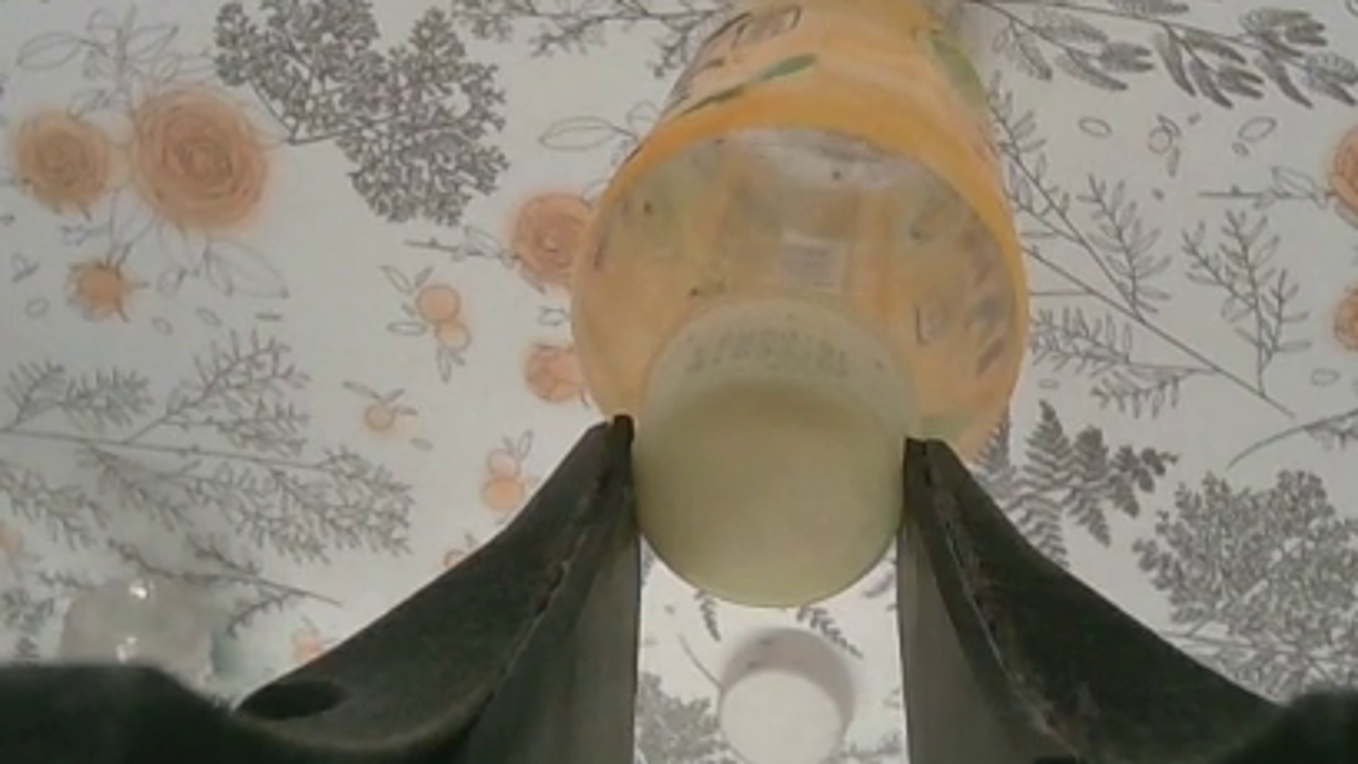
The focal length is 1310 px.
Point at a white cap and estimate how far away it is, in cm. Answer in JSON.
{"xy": [775, 413], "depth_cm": 13.5}
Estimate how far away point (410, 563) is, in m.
0.402
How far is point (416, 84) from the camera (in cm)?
34.9
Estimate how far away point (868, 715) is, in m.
0.400
